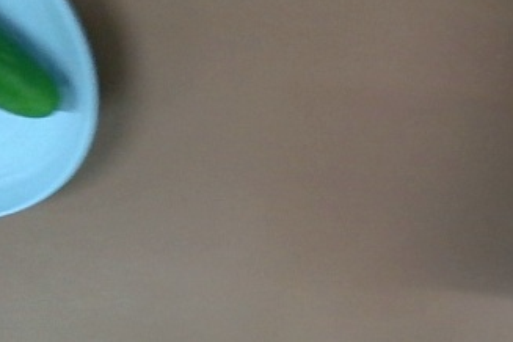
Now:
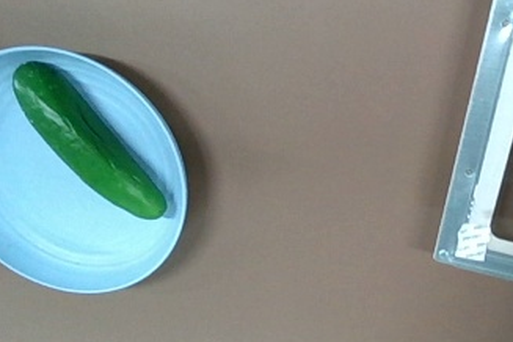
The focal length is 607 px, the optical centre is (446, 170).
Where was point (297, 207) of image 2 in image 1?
[265, 92]
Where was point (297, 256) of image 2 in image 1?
[267, 157]
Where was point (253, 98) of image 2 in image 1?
out of view
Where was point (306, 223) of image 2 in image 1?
[280, 113]
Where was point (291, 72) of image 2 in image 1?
out of view
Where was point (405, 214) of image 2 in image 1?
[421, 99]
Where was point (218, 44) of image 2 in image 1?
out of view
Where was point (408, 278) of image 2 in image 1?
[419, 179]
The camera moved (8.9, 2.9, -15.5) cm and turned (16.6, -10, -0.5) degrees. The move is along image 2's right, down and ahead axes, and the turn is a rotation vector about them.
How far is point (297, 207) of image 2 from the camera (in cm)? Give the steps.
Match in image 1: (265, 92)
Lens distortion: small
Corrected for the turn = (265, 92) rotated by (-16.6, 10, 0.5) degrees = (376, 268)
Disparity in x = 376 - 297 = 79 px
Pixels from centre = 376 - 446 = -70 px
Depth = (focal length * move right - pixels from centre * move ahead) / disparity = (607 * 8.9 - (-70) * (-15.5)) / 79 = (5402.3 - 1085) / 79 = 4317.3 / 79 = 54.6 cm
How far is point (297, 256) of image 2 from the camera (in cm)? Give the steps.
Match in image 1: (267, 157)
Lens distortion: small
Corrected for the turn = (267, 157) rotated by (-16.6, 10, 0.5) degrees = (373, 333)
Disparity in y = 333 - 256 = 77 px
Pixels from centre = 333 - 170 = 163 px
Depth = (focal length * move down - pixels from centre * move ahead) / disparity = (607 * 2.9 - 163 * (-15.5)) / 77 = (1760.3 - (-2526.5)) / 77 = 4286.8 / 77 = 55.7 cm
